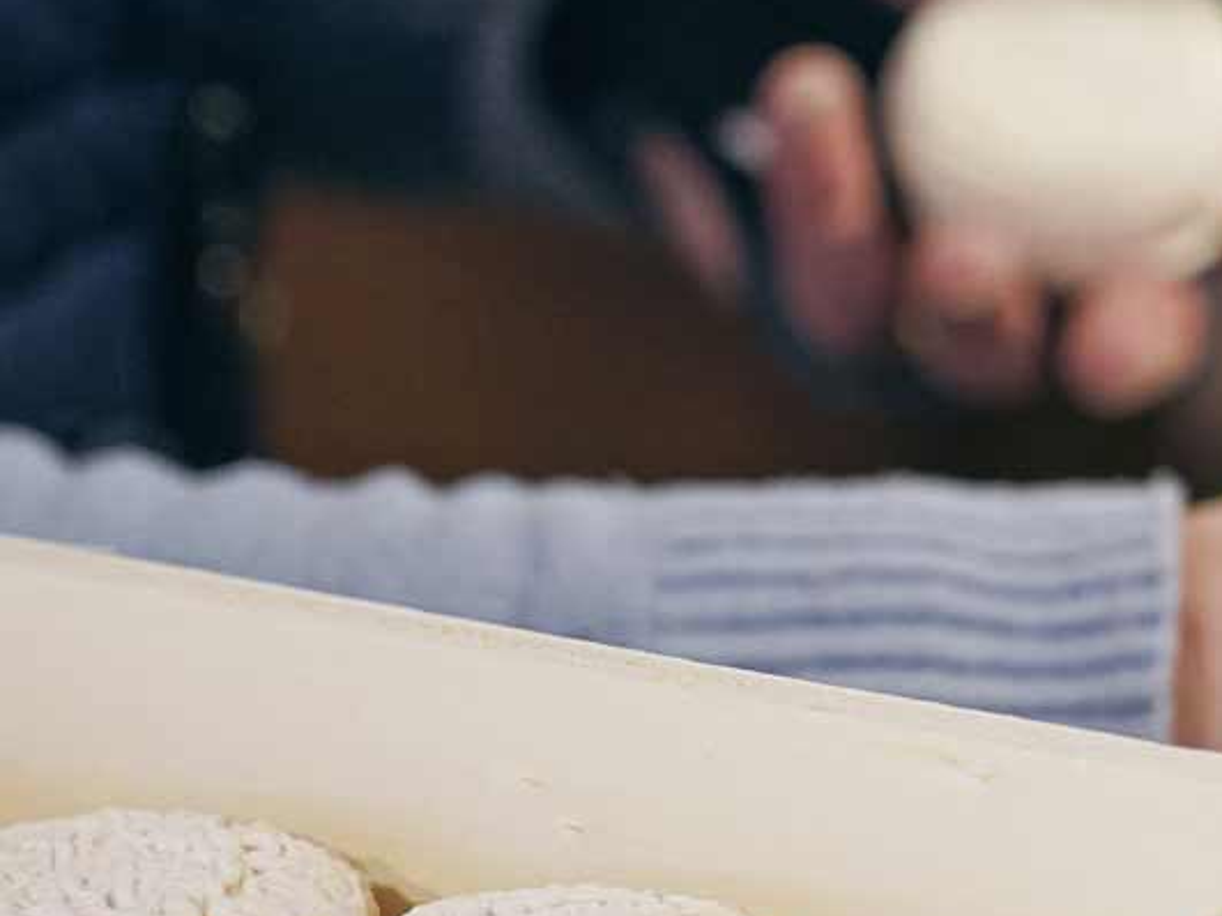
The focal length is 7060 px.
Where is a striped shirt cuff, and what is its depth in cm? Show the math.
Position in the image: (933, 592)
Edges: (654, 567), (1174, 615)
Span in the image = √((1174 - 654)² + (615 - 567)²) = 522 px
Real span ≈ 6.8 cm
Depth = focal length × real span / span in the image = 7060 × 6.8 / 522 = 92.0 cm
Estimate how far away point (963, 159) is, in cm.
111.9
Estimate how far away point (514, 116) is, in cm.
120.7
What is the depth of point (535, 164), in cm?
121.1
